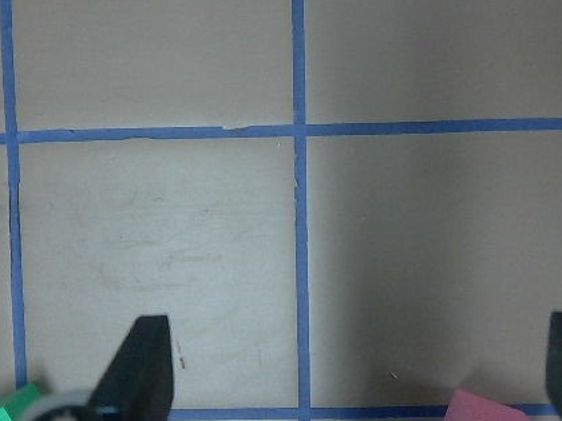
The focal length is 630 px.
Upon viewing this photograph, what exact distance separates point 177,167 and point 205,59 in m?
0.092

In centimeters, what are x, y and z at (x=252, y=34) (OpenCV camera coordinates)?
(-2.3, -14.3, 50.3)

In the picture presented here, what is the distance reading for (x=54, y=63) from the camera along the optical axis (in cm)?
51.7

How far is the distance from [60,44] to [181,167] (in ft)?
0.462

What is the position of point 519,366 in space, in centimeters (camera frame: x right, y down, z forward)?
(19.7, 12.9, 51.5)

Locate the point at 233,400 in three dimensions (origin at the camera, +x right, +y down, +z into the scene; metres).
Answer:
(-0.039, 0.159, 0.536)

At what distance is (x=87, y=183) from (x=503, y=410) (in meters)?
0.385

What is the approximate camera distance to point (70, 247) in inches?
20.99

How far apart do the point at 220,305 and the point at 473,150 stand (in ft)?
0.800

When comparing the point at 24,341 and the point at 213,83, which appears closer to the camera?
the point at 213,83

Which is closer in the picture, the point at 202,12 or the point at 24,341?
the point at 202,12

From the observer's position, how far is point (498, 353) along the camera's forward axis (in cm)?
51.5

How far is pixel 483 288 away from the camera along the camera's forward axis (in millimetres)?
510

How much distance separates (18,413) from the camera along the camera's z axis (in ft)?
1.675

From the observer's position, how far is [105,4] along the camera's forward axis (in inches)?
20.04

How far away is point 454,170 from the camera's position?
1.647 feet

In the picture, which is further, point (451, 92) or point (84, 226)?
point (84, 226)

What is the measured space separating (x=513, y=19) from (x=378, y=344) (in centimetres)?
28.7

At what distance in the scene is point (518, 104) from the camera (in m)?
0.492

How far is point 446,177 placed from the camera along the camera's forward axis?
503mm

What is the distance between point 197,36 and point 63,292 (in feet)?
0.788
